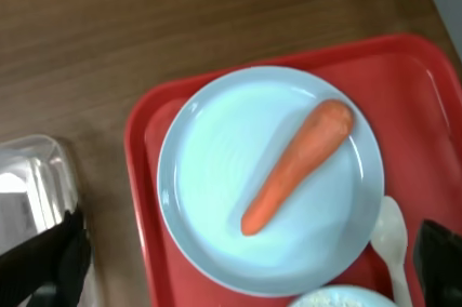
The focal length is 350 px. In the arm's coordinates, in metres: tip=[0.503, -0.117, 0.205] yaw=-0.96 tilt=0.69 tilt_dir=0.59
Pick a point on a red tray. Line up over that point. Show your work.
Red tray: pixel (424, 90)
Spot straight below the gripper: (246, 210)
Offset right in the picture ≈ 0.165 m
Offset up in the picture ≈ 0.109 m
Picture right, in the arm's axes = (cos(yaw), sin(yaw)) = (cos(-0.96), sin(-0.96)) = (0.574, -0.819)
Picture up, in the arm's axes = (-sin(yaw), cos(yaw)) = (0.819, 0.574)
Move = offset right × picture right + offset up × picture up = 0.165 × (0.574, -0.819) + 0.109 × (0.819, 0.574) = (0.184, -0.073) m
New position = tip + move = (0.503, -0.117) + (0.184, -0.073) = (0.687, -0.190) m
Length of the move = √(0.184² + (-0.073)²) = 0.198 m
Lined up before the move (within 0.02 m)? 0.198 ≥ 0.02, so no
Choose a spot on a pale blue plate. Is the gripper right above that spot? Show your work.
Pale blue plate: pixel (213, 151)
Spot straight below the gripper: (246, 210)
Offset right in the picture ≈ -0.029 m
Offset up in the picture ≈ 0.049 m
Picture right, in the arm's axes = (cos(yaw), sin(yaw)) = (cos(-0.96), sin(-0.96)) = (0.574, -0.819)
Picture up, in the arm's axes = (-sin(yaw), cos(yaw)) = (0.819, 0.574)
Move = offset right × picture right + offset up × picture up = -0.029 × (0.574, -0.819) + 0.049 × (0.819, 0.574) = (0.023, 0.052) m
New position = tip + move = (0.503, -0.117) + (0.023, 0.052) = (0.526, -0.065) m
Length of the move = √(0.023² + 0.052²) = 0.057 m
Lined up (within 0.02 m)? 0.057 ≥ 0.02, so no
